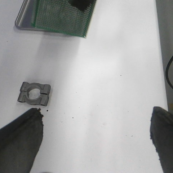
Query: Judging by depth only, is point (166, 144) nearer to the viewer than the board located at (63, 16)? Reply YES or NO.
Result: YES
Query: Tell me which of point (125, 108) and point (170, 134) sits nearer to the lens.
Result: Closer: point (170, 134)
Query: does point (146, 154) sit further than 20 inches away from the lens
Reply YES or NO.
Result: NO
